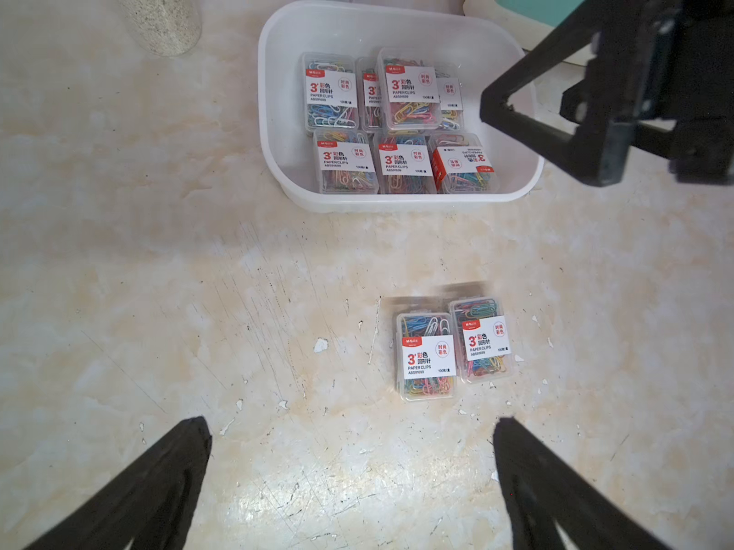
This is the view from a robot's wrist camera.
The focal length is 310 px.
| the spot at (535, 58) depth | 14.0 cm |
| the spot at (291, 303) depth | 27.1 cm |
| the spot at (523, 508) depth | 8.6 cm |
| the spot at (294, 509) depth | 25.2 cm |
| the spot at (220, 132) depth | 27.3 cm |
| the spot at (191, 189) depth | 26.1 cm |
